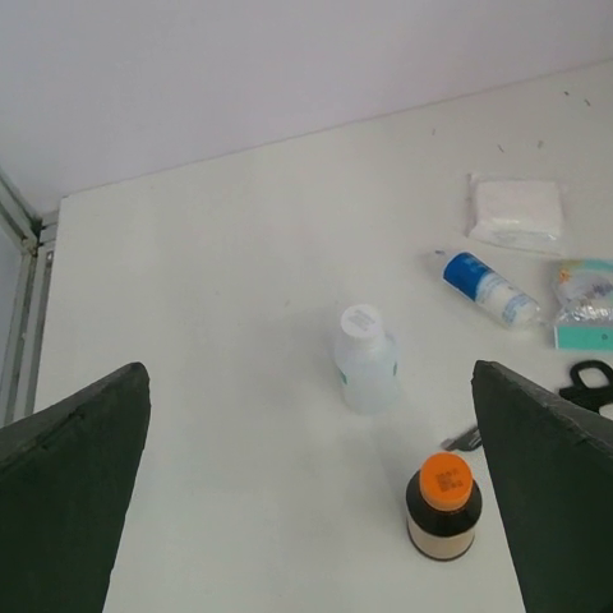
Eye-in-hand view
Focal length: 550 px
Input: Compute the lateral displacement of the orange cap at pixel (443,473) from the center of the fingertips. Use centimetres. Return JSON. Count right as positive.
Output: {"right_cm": 7.1}
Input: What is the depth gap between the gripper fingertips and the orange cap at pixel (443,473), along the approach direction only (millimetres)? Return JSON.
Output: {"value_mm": 41}
